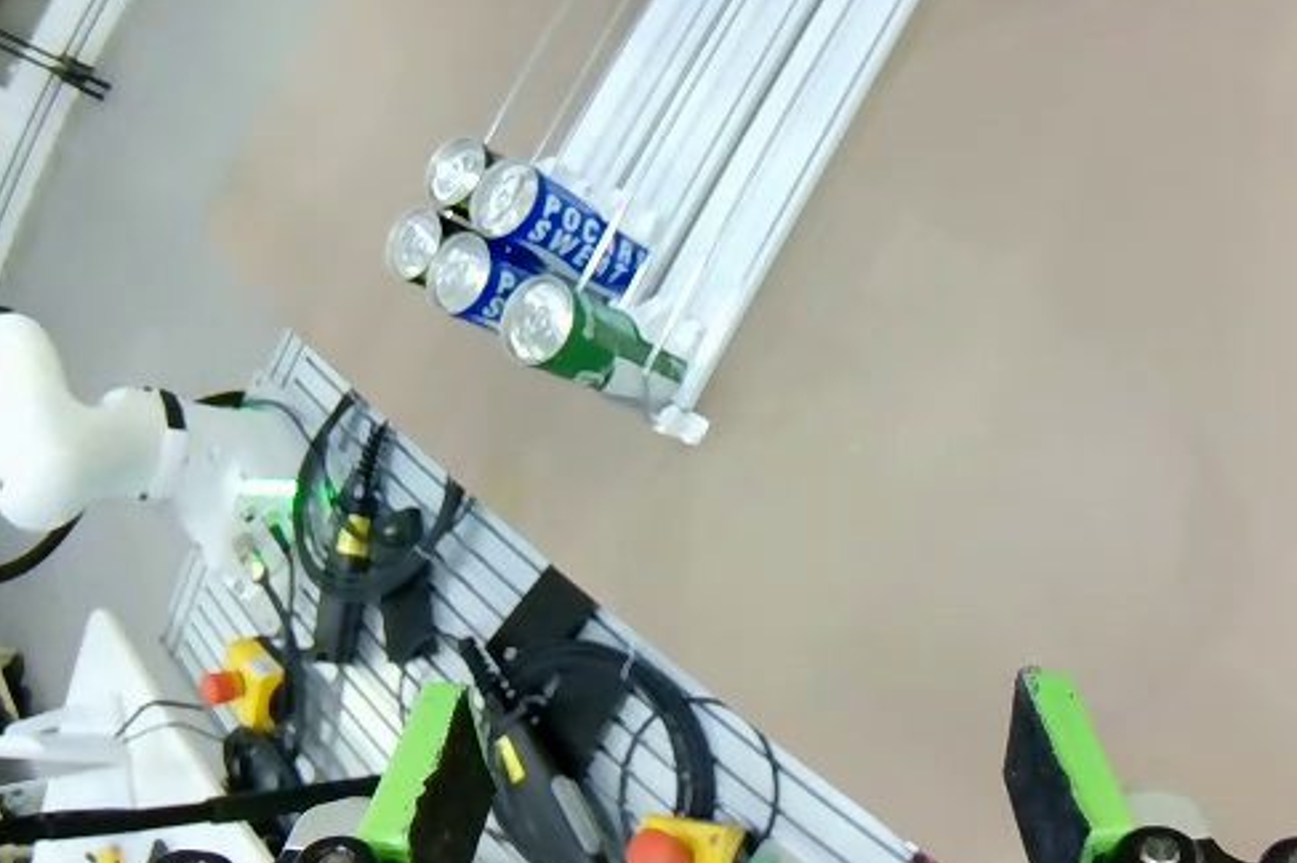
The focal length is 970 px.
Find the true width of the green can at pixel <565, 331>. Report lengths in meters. About 0.046 m.
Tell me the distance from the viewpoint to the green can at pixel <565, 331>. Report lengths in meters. Roughly 0.523 m.
